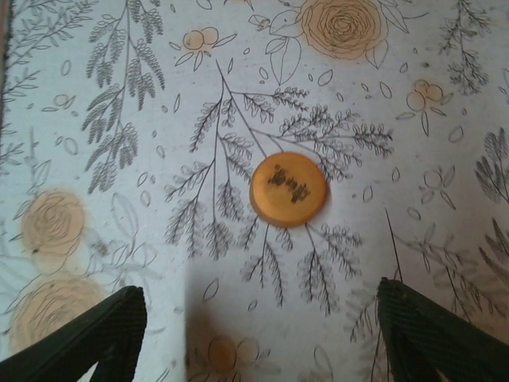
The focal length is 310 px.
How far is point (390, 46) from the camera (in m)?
0.145
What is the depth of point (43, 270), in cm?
12.5
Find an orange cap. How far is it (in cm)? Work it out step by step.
Pixel: (288, 190)
Endpoints: (260, 216), (314, 162)
Apparent size = sqrt((314 - 260)^2 + (216 - 162)^2) = 76 px
Actual size ≈ 3.0 cm
Distance from the camera = focal length * actual size / apparent size = 310 * 3.0 / 76 = 12.2 cm
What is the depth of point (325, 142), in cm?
13.6
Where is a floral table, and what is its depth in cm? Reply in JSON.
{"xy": [120, 119], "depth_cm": 13.9}
